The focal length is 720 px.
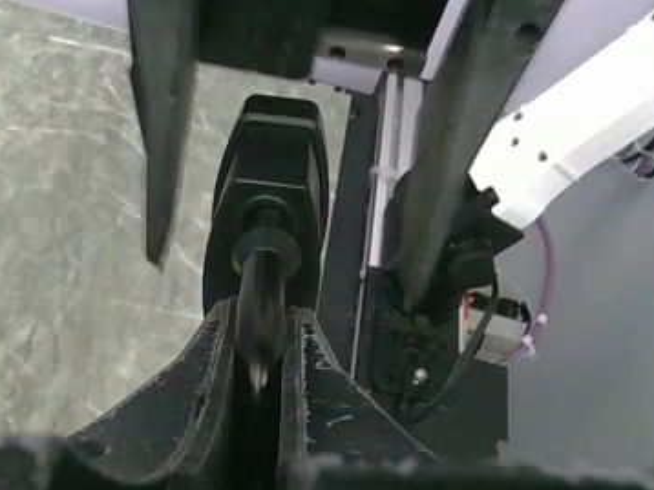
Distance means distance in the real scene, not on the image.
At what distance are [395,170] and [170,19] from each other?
536mm

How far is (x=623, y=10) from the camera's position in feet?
2.332

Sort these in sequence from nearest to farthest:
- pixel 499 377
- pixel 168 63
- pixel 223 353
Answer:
pixel 223 353 < pixel 168 63 < pixel 499 377

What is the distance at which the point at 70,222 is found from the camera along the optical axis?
0.571m

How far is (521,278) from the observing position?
66.1 centimetres

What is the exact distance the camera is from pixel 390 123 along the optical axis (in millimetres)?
744

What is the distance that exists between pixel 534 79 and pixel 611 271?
226 mm

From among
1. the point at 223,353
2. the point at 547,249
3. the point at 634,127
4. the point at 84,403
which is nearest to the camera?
the point at 223,353

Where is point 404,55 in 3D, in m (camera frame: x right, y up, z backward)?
(0.026, 0.063, -0.239)

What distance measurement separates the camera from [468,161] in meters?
0.193

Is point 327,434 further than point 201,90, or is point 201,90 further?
point 201,90

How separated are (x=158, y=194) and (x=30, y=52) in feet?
1.871

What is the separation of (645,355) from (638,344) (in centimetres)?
1.1

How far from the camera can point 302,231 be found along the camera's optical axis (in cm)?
15.0

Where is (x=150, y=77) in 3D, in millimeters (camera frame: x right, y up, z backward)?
(-45, 43, -181)

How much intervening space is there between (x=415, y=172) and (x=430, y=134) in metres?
0.014

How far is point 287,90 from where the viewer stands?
74.0 centimetres

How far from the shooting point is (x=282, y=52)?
22.4 centimetres

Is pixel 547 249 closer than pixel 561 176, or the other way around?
pixel 561 176

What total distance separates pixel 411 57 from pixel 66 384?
365 mm

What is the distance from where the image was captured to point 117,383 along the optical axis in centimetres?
50.2

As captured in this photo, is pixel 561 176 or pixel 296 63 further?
pixel 561 176

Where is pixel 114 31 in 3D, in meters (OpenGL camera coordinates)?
(-0.219, 0.219, -0.723)
